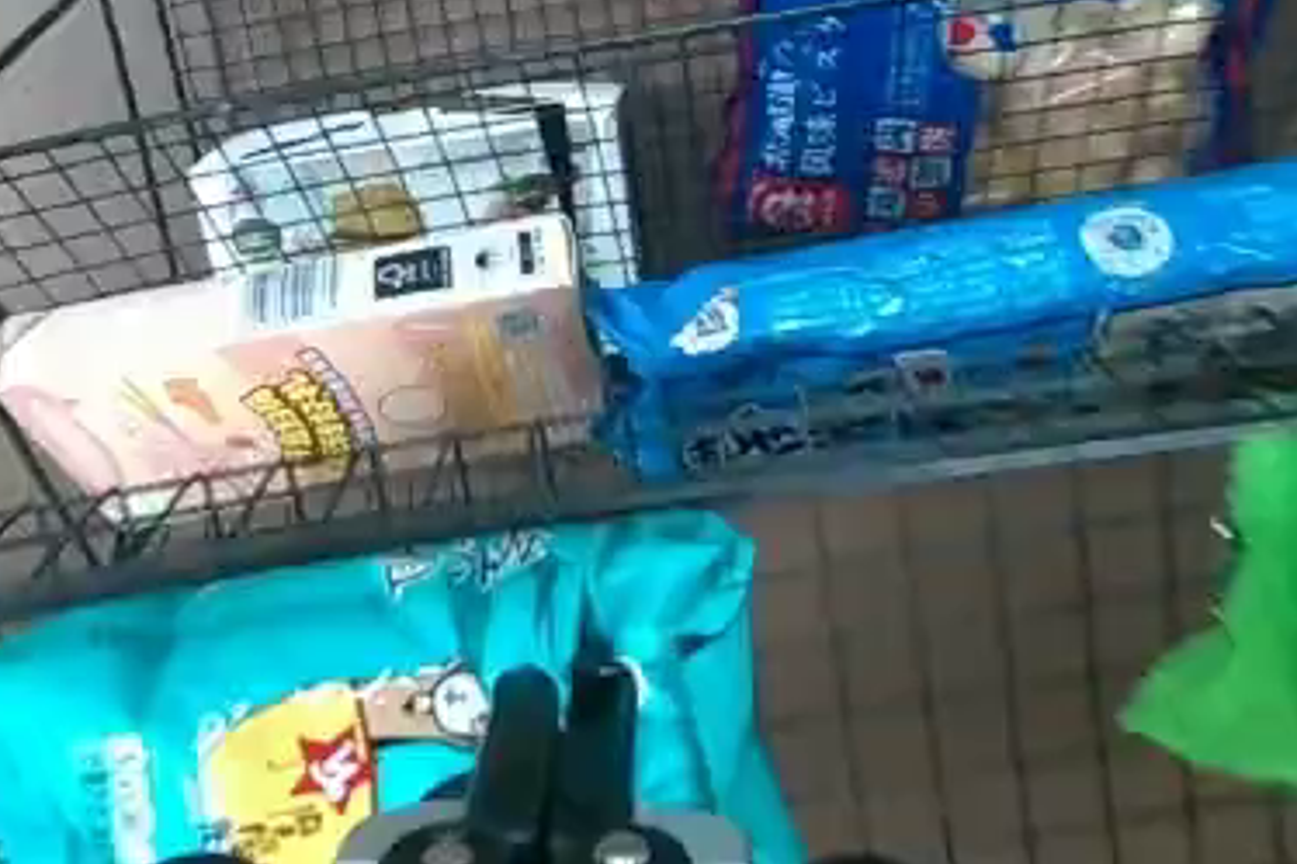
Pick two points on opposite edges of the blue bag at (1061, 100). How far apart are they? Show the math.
Actual size ~ 18.2 cm
Edge pixels: (739, 88), (1242, 107)
Size in the image = sqrt((1242 - 739)**2 + (107 - 88)**2) = 503 px
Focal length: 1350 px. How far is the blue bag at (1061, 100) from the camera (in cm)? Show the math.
Depth = focal length * actual size / size in the image = 1350 * 18.2 / 503 = 48.8 cm
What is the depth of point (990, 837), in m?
0.605
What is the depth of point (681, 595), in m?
0.161
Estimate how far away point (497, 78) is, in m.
0.537
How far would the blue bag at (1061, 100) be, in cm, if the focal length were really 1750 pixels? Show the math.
Depth = focal length * actual size / size in the image = 1750 * 18.2 / 503 = 63.3 cm
